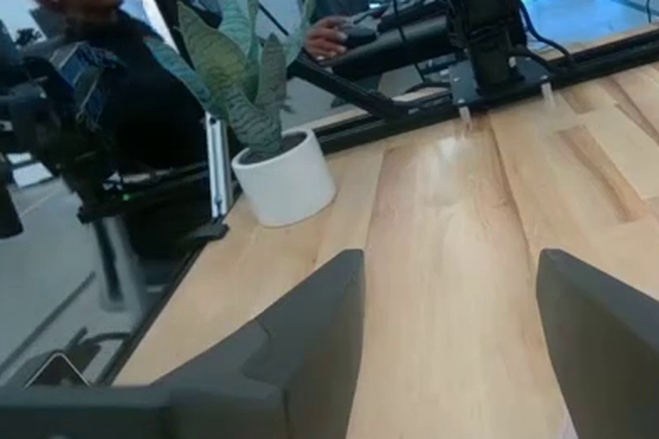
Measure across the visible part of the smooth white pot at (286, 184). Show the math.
Physical span ~ 9.0 cm
Edges: (246, 197), (324, 162)
Span in the image = sqrt((324 - 246)**2 + (197 - 162)**2) = 85 px
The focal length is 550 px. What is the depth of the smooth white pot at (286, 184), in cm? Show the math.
Depth = focal length * physical span / span in the image = 550 * 9.0 / 85 = 58.2 cm
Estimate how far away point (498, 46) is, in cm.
68.0
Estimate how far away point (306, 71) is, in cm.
68.9
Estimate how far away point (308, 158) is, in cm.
57.0
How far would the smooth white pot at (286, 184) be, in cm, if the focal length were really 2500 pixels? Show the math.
Depth = focal length * physical span / span in the image = 2500 * 9.0 / 85 = 264.7 cm
